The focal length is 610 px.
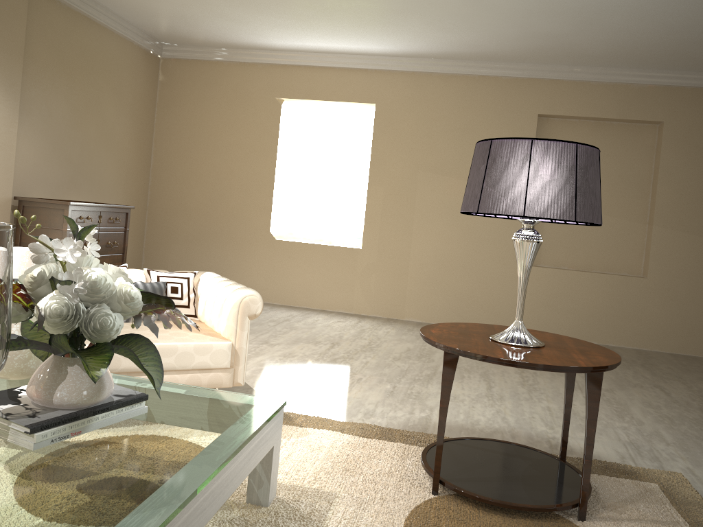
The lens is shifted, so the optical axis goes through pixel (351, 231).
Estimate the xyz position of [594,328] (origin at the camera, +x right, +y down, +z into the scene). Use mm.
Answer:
(2096, 842, 5250)

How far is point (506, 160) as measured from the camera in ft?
6.39

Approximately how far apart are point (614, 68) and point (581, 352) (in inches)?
154

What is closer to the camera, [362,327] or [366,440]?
[366,440]

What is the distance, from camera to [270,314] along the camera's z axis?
203 inches

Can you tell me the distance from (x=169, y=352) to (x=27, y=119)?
2.79 m

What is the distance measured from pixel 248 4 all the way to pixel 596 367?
368cm

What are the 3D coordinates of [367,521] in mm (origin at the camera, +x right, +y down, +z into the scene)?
(46, 838, 1750)

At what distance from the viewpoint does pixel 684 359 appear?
16.0 ft

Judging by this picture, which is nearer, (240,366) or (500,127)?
(240,366)

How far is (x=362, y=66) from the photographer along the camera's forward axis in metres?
5.57

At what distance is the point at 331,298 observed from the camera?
18.6 ft

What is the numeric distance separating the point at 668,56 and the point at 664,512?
3.83 metres

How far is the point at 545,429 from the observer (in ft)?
9.17

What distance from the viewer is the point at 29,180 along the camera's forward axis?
433cm

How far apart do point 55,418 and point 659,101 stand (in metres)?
5.22

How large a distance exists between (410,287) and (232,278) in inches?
67.1

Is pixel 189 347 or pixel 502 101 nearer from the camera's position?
pixel 189 347

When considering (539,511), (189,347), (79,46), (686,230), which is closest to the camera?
(539,511)

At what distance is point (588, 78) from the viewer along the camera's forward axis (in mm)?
5220

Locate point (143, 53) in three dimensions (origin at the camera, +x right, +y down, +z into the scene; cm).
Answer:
(-193, -164, 565)

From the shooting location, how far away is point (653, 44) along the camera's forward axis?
448 cm

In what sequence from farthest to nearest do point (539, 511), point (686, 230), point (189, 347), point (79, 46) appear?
point (686, 230) > point (79, 46) > point (189, 347) > point (539, 511)
